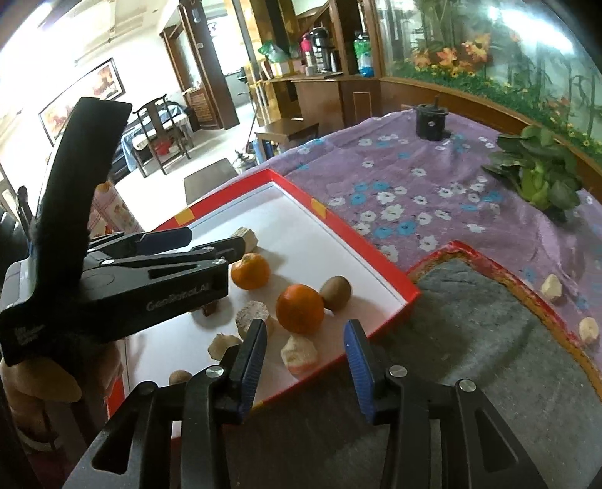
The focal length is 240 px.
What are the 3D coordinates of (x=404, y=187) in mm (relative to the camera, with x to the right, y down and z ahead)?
(133, -76, 280)

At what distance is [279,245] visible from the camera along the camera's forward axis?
240 mm

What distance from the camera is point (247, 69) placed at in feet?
5.544

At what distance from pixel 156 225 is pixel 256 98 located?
142.4 cm

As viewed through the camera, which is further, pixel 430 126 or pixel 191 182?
pixel 191 182

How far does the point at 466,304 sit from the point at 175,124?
3.292m

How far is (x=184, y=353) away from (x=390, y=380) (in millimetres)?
173

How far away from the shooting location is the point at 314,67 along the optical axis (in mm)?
1309

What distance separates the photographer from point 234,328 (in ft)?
0.590

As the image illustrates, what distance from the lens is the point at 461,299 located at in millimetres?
159

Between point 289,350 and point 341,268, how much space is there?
8.8 centimetres

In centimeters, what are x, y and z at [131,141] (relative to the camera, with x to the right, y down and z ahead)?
(-221.5, -142.8, 233.7)

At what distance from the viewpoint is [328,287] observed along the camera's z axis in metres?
0.168

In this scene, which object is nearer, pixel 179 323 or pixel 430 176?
pixel 179 323

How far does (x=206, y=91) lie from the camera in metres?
2.871

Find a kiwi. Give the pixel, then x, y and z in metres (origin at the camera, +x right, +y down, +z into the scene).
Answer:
[336,292], at (0.026, 0.034, 0.164)

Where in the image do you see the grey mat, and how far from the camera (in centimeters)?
(472, 320), 14.6 centimeters

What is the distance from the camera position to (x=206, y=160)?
2491 millimetres
